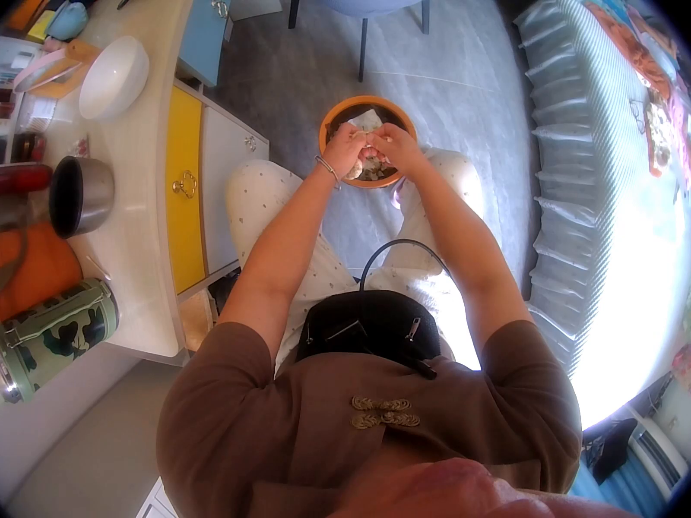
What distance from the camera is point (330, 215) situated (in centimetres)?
102.5

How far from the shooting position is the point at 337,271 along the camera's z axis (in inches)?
19.32

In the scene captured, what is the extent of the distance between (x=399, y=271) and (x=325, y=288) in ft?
0.44

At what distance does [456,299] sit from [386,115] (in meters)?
0.56

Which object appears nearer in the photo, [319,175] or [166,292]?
[166,292]

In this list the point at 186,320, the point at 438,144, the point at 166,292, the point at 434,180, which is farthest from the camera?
the point at 438,144

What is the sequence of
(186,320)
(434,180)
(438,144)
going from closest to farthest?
(434,180) → (186,320) → (438,144)

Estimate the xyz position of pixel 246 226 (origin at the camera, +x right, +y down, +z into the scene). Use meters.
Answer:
(-0.165, -0.055, 0.422)

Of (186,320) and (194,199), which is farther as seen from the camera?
(186,320)

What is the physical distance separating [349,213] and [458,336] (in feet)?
2.13

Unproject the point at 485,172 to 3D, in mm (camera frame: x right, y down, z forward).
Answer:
(582, -360, 949)

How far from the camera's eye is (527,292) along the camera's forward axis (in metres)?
1.01

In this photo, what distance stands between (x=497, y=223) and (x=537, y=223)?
226 millimetres

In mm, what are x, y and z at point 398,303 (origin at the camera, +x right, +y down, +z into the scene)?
(86, 72, 420)

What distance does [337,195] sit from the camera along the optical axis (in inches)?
39.43

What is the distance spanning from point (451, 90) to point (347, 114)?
0.55 m

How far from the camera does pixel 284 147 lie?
0.93 meters

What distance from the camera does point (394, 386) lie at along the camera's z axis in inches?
9.18

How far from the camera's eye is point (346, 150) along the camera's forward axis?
16.48 inches

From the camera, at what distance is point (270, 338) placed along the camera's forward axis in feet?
0.96

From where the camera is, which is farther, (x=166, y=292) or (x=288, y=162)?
(x=288, y=162)

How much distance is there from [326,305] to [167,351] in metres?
0.26

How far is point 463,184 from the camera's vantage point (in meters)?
0.43
